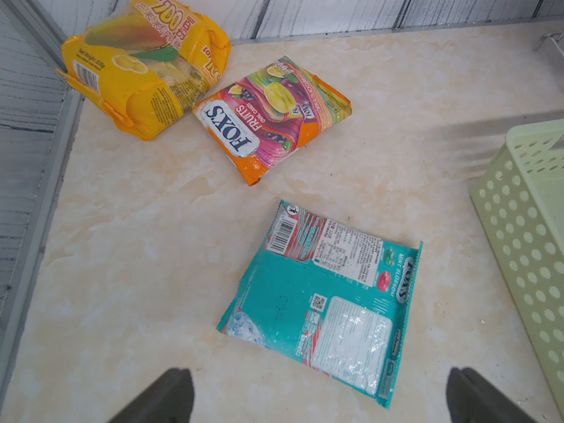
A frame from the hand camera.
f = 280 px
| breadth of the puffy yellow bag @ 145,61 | 156 mm |
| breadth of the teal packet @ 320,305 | 151 mm |
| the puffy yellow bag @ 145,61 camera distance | 318 mm |
